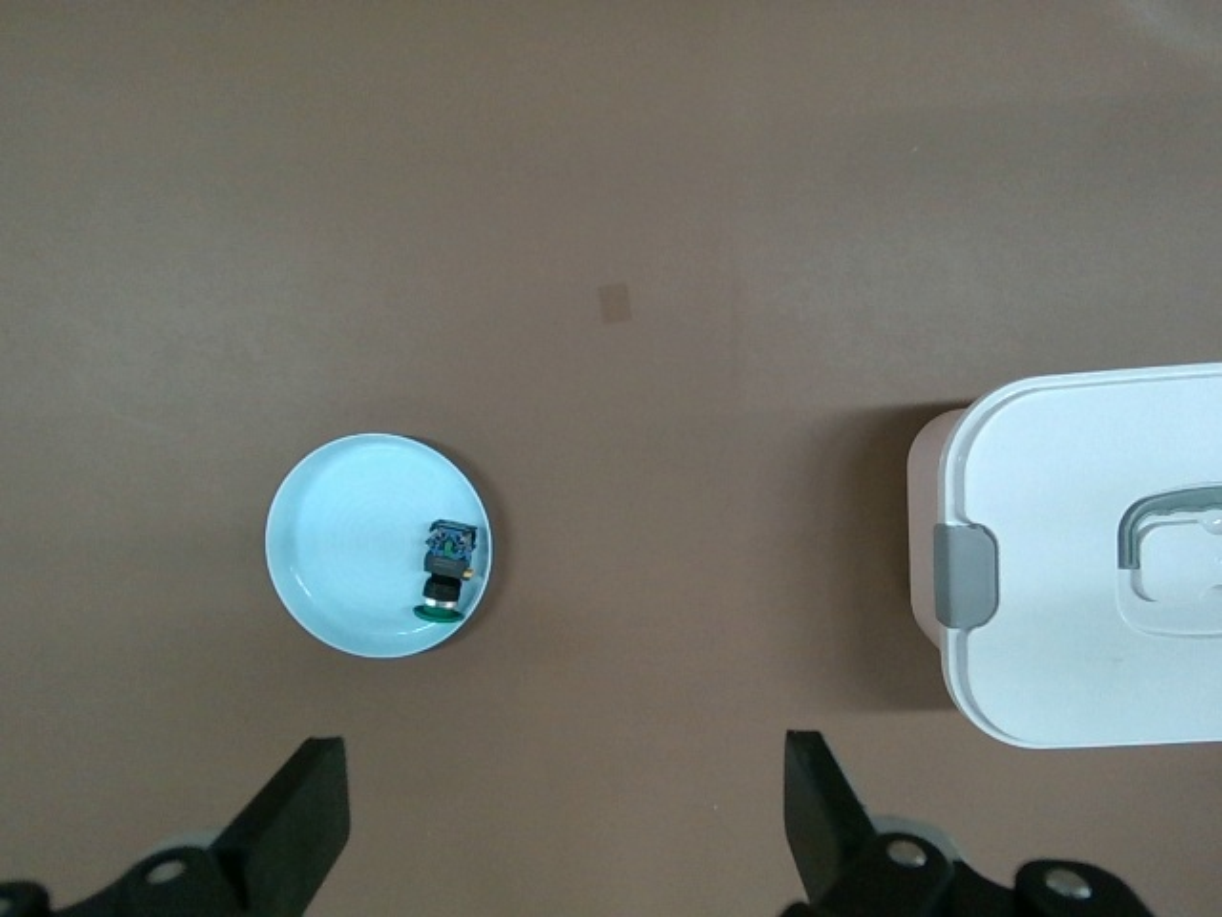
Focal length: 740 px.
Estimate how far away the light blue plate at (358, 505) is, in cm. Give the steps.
Physical size ≈ 18.4 cm
Edge pixels: (266, 545), (491, 545)
Size in pixels = 491 − 266 = 225 px
Depth = focal length × physical size / size in pixels = 740 × 18.4 / 225 = 60.5 cm
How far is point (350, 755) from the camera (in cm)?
63.2
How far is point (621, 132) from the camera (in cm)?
58.2
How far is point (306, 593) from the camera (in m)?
0.614
